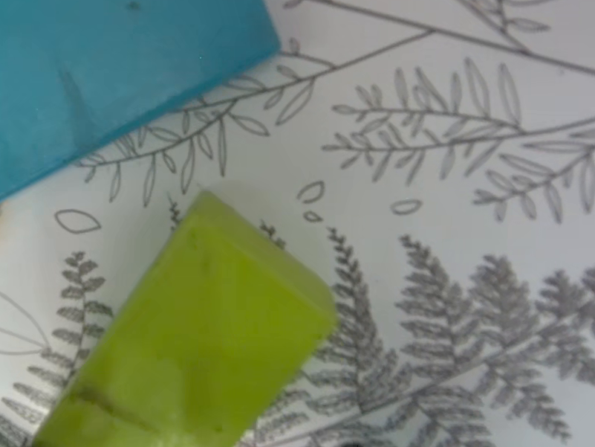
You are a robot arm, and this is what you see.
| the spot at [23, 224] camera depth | 3.7 inches |
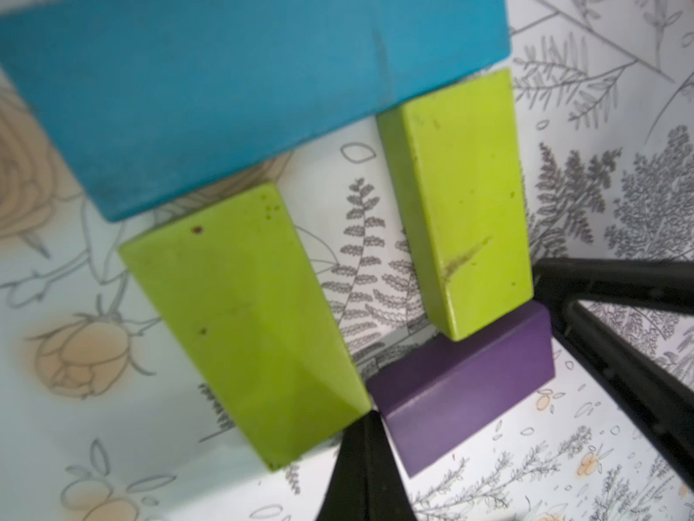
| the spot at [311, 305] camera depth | 2.6 inches |
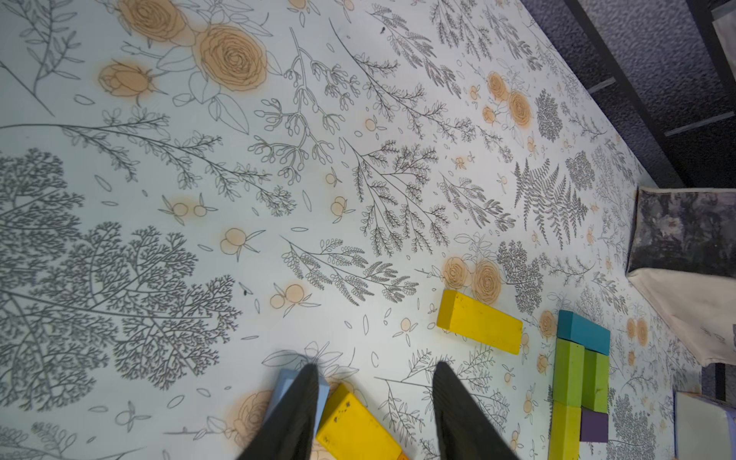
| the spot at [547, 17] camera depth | 14.1 inches |
